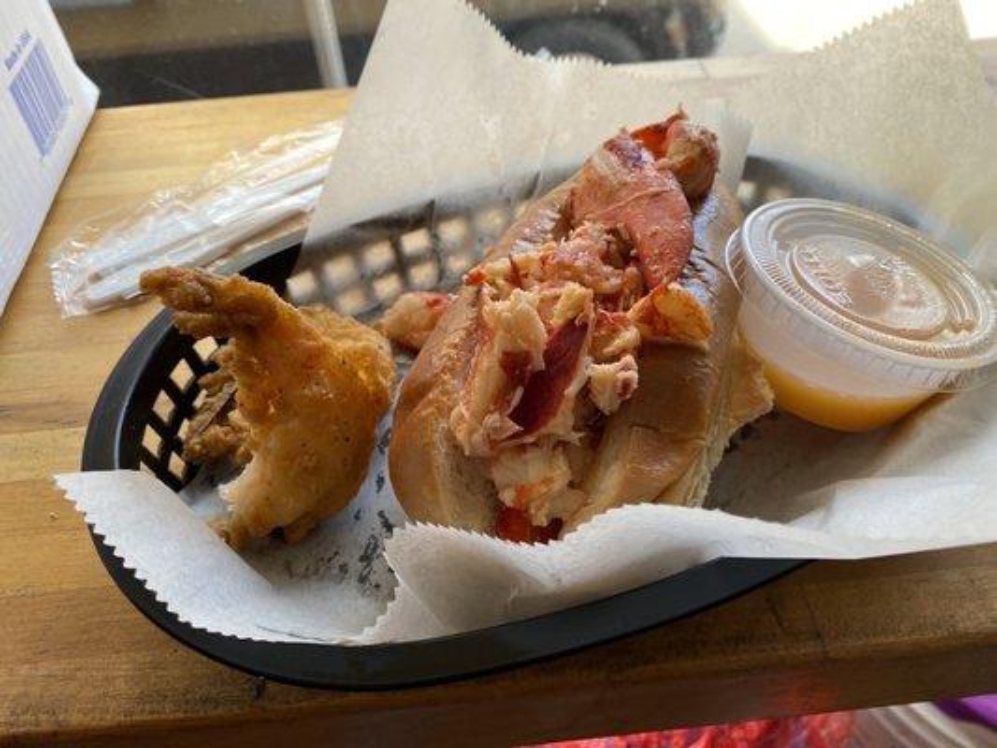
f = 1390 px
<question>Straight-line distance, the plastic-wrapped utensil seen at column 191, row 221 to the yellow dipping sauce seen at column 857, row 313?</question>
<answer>0.204 m.</answer>
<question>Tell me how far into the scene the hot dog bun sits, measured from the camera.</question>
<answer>0.321 m.</answer>
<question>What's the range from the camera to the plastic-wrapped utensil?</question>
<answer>0.426 m.</answer>
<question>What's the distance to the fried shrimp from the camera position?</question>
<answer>0.321 m.</answer>
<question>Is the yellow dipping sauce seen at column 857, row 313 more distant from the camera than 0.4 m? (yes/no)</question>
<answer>No.</answer>
